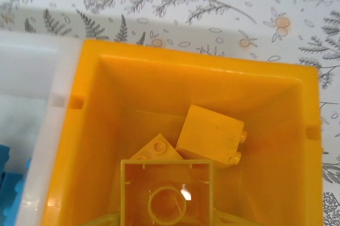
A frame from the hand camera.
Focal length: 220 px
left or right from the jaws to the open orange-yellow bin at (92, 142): Left
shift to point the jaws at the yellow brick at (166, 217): Right 0.0 inches / up 0.6 inches
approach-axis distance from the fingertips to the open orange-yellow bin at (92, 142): 1.4 inches
